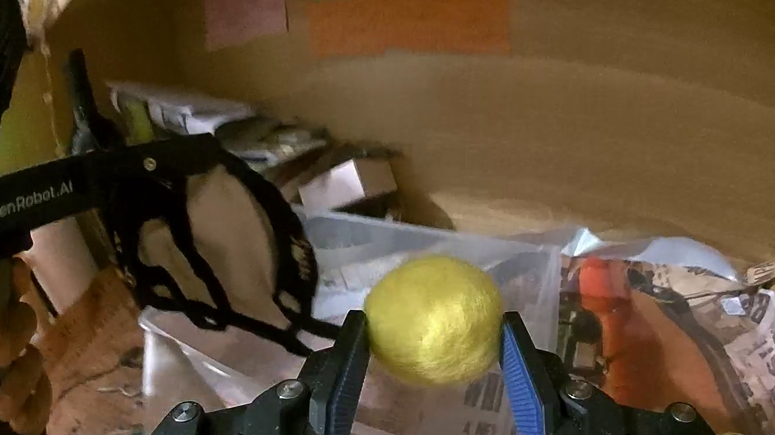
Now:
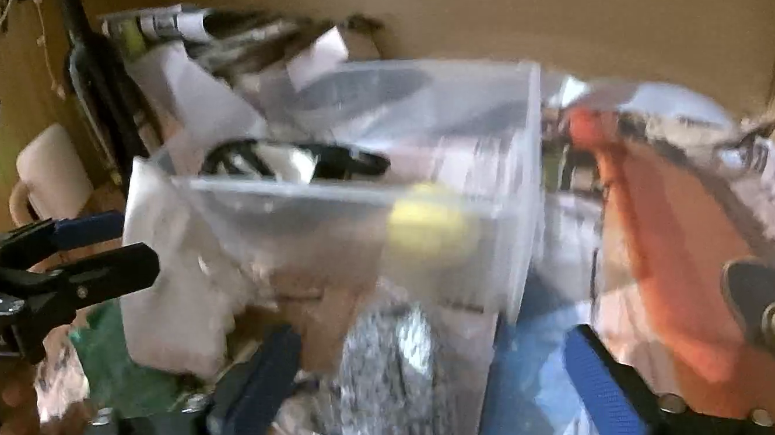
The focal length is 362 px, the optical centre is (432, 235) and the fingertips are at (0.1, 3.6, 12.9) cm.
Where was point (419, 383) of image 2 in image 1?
out of view
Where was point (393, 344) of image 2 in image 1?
out of view
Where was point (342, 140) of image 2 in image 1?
[353, 289]
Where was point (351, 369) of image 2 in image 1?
out of view
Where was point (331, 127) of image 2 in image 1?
[342, 268]
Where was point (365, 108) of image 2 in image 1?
[378, 254]
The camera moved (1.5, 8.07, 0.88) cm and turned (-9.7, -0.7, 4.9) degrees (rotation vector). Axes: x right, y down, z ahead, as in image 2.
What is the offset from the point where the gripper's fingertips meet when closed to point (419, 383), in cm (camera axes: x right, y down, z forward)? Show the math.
In image 1: out of view, so can't triangulate
Depth by eye ~ 12.2 cm
Right of the camera ~ -0.4 cm
Down from the camera ~ 5.3 cm
From the fingertips = (right, down, depth) - fingertips = (-0.4, 5.3, 12.2) - (0.1, 3.6, 12.9) = (-0.5, 1.7, -0.7) cm
Between the fingers? maybe
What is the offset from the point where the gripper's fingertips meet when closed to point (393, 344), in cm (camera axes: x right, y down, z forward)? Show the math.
In image 1: out of view, so can't triangulate
Depth by eye ~ 12.8 cm
Right of the camera = (x - centre x) * depth / focal length = (393 - 432) * 12.8 / 362 = -1.4 cm
Down from the camera = (y - centre y) * depth / focal length = (344 - 235) * 12.8 / 362 = 3.9 cm
From the fingertips = (right, down, depth) - fingertips = (-1.4, 3.9, 12.8) - (0.1, 3.6, 12.9) = (-1.5, 0.3, -0.1) cm
Between the fingers? yes
